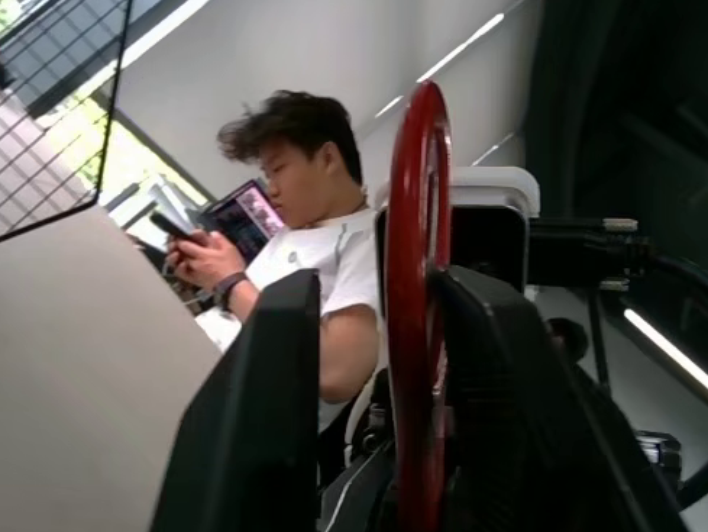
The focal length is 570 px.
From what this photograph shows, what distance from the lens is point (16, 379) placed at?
25.3cm

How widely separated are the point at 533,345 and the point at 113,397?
305 millimetres

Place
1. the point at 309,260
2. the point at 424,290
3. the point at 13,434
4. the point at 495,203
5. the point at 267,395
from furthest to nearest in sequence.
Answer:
the point at 309,260 > the point at 13,434 > the point at 495,203 > the point at 424,290 > the point at 267,395

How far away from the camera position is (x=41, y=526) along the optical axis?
20.3 centimetres

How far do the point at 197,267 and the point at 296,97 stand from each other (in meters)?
0.341

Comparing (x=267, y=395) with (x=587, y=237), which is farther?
(x=587, y=237)

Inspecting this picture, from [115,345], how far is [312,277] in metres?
0.327

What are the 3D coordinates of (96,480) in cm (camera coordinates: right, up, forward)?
(-11.5, -9.6, 25.2)

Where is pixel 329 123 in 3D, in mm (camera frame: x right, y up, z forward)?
(-44, 250, 997)

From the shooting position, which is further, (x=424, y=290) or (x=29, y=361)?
(x=29, y=361)

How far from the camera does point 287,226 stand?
1033 millimetres

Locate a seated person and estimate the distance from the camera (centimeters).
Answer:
(298, 234), 100.5 centimeters

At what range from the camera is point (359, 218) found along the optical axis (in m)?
0.993

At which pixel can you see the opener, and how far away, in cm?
(419, 321), 8.6 cm

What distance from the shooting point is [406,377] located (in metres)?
0.088

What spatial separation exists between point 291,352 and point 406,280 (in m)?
0.023

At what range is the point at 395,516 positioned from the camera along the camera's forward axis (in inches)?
4.00

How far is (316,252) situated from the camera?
0.973 meters

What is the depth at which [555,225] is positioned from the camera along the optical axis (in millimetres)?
165
